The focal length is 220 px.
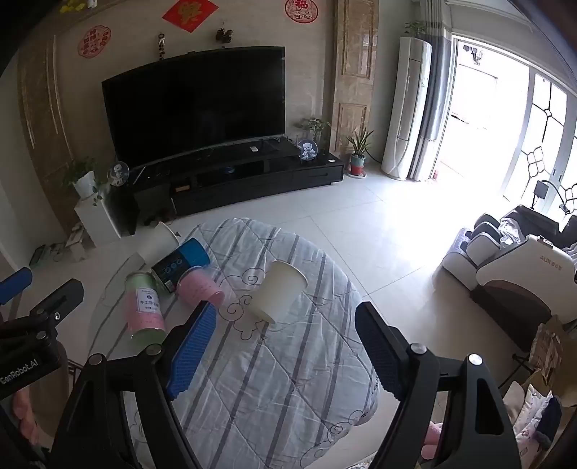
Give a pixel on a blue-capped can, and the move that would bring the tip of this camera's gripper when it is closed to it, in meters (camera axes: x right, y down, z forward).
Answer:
(182,263), offset (-0.191, -0.005, 0.257)

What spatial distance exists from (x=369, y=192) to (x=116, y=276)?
2.126 m

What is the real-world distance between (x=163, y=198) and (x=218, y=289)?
1917 mm

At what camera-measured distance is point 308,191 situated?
200.5 centimetres

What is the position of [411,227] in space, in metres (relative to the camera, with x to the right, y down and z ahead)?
(1.087, -0.169, 1.678)

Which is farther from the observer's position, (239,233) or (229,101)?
(229,101)

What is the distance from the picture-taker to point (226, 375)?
29.6 centimetres

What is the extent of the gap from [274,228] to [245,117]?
147.7cm

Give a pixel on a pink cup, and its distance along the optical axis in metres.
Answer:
(200,287), 0.350 metres

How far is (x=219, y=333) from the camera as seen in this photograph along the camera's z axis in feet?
1.141

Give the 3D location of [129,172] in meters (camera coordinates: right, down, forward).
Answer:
(-1.255, -0.609, 1.415)

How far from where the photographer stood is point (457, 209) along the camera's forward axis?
76.43 inches

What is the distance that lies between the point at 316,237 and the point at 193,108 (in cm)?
136.1

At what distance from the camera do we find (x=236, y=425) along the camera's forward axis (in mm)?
237

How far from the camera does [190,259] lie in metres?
0.396

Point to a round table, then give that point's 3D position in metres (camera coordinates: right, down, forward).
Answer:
(289,379), at (0.007, 0.199, 0.294)

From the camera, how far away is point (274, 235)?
51.7cm

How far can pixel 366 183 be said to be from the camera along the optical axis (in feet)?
7.170

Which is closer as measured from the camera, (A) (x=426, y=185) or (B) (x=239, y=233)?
(B) (x=239, y=233)

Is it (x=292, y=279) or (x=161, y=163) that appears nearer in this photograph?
(x=292, y=279)

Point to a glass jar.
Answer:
(144, 307)

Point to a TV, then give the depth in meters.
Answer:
[195, 105], 1.336 meters
